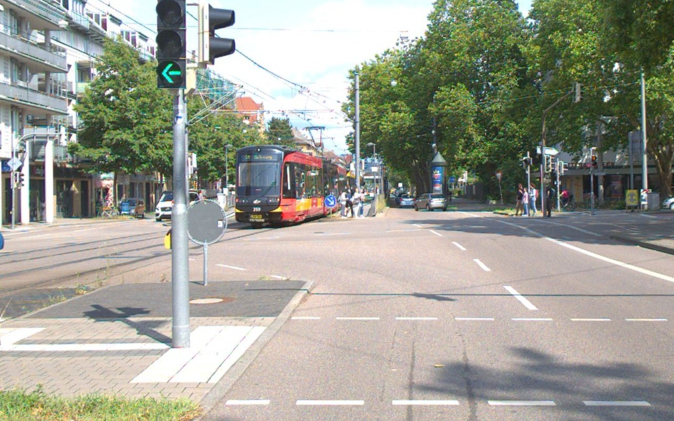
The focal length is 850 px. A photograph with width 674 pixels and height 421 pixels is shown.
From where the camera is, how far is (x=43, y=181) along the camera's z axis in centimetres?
6776

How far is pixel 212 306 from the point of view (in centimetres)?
1126

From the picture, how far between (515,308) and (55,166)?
207 ft

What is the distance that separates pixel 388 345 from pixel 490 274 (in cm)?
790

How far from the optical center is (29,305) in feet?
39.1

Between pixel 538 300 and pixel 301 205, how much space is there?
32554 millimetres

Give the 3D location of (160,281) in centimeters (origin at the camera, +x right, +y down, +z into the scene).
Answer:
(-310, 119, 1541)

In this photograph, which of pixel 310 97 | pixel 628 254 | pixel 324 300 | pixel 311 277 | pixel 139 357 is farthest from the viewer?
pixel 310 97

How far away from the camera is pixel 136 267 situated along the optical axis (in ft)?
59.9

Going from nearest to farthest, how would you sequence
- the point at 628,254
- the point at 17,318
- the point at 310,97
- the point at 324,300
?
the point at 17,318
the point at 324,300
the point at 628,254
the point at 310,97

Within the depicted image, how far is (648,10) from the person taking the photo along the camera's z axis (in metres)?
27.0

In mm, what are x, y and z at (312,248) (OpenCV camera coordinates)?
(-665, 982, 23695)

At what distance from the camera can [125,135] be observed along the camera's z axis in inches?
2622

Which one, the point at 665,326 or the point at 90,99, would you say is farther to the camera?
the point at 90,99

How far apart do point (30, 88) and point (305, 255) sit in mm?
38616

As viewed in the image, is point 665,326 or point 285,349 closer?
point 285,349

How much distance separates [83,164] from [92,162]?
3.93m

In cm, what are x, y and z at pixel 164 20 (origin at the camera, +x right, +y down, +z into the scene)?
(-158, -167, 793)

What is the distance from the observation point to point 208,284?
1337cm

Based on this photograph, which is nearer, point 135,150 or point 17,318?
point 17,318

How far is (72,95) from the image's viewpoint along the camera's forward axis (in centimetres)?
7319

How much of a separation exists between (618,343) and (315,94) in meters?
41.2

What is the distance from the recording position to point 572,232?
98.2 ft
